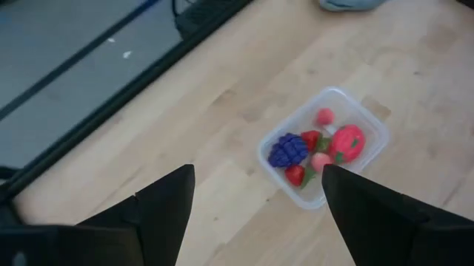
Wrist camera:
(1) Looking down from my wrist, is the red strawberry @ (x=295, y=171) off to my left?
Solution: nope
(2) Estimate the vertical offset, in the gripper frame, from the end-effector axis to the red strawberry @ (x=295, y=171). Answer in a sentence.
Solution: You'd move 11.9 cm down.
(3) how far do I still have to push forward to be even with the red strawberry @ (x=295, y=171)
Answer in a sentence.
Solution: It's 22.4 cm.
